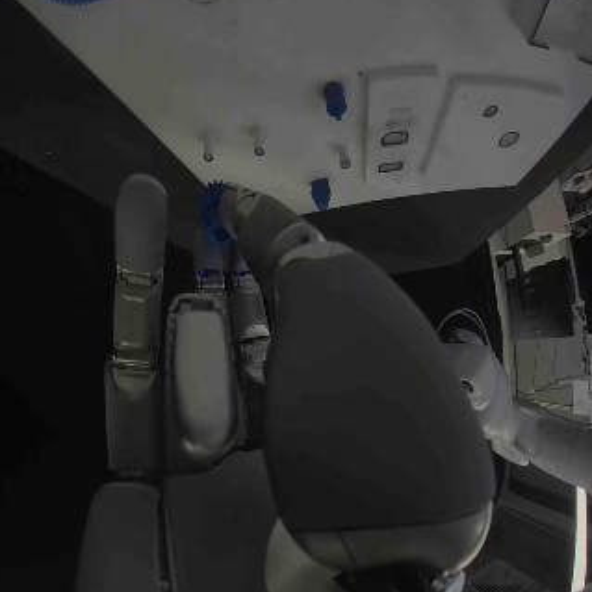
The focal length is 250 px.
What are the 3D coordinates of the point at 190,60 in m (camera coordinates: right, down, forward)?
(-0.062, -0.112, 0.114)

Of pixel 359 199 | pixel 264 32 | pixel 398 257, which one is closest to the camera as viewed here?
pixel 264 32

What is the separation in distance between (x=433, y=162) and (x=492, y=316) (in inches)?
48.27

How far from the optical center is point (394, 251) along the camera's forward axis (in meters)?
0.487

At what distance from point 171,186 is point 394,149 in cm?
21.7

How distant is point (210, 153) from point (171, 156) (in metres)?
0.051

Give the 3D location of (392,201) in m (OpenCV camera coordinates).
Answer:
(0.125, -0.098, 0.302)

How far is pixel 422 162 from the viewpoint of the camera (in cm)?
22.2

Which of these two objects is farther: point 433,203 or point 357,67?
point 433,203

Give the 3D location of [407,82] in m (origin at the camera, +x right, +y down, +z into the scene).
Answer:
(0.074, -0.113, 0.133)

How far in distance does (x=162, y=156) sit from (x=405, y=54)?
199 millimetres

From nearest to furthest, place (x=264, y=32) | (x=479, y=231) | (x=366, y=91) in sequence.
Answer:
(x=264, y=32) → (x=366, y=91) → (x=479, y=231)

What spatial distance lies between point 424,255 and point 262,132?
46.1 cm

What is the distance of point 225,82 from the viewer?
0.440 feet

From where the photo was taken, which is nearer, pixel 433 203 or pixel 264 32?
pixel 264 32

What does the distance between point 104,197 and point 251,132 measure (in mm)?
177

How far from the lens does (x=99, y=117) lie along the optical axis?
0.132m

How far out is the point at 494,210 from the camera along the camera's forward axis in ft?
1.061

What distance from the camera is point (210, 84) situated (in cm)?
13.3

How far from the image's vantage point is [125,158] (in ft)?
0.581

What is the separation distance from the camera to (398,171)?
0.228 metres

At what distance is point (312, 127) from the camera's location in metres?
0.181

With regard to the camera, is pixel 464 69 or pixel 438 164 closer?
pixel 464 69
